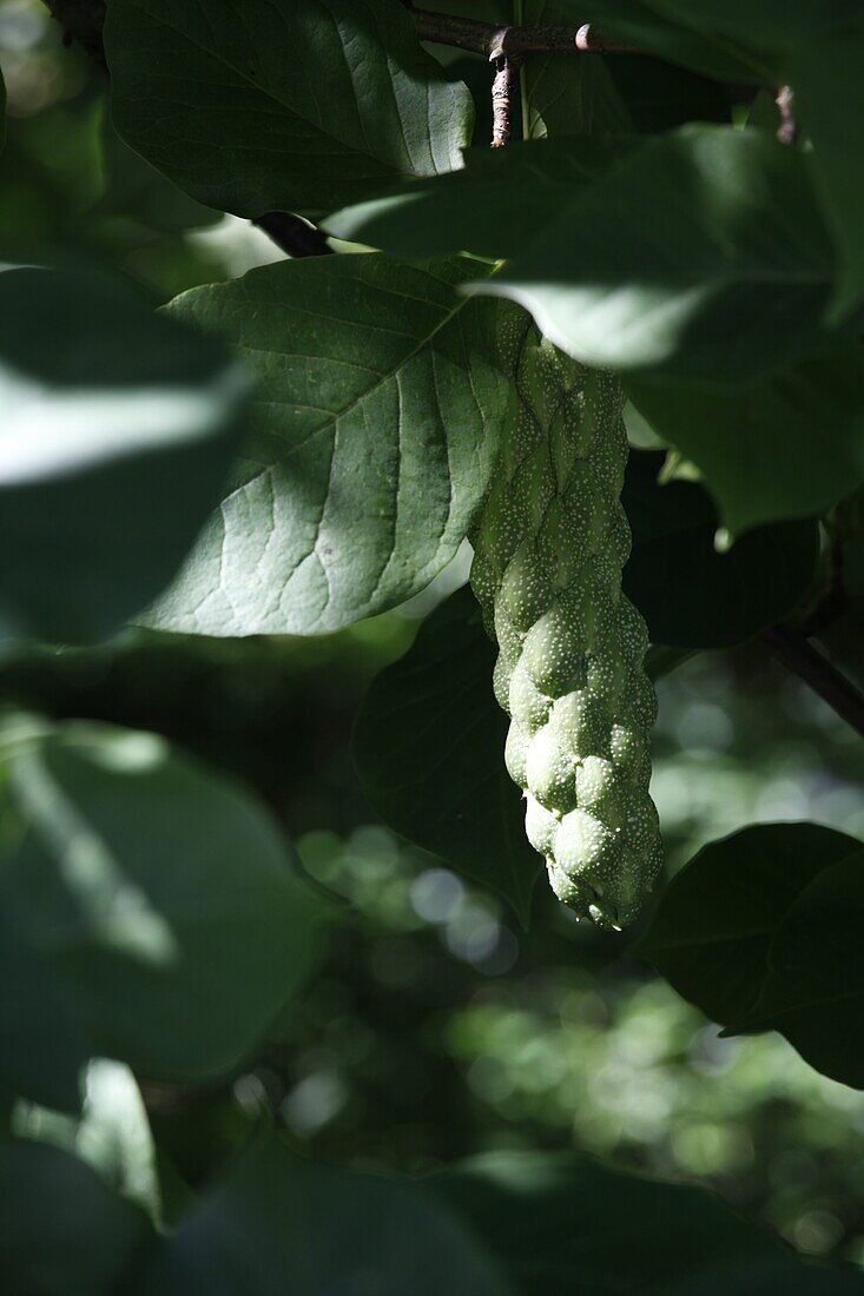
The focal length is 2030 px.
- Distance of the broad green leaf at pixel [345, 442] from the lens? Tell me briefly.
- Looks like 35.2 centimetres.
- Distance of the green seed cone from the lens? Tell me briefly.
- Looks like 32.2 centimetres.
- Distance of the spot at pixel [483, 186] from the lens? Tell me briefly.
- Looks like 29.7 centimetres.
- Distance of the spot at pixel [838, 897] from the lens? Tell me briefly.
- Looks like 39.0 centimetres.
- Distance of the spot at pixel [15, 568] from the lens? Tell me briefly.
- Looks like 23.4 centimetres.
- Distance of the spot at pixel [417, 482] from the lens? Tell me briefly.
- Looks like 35.0 centimetres.
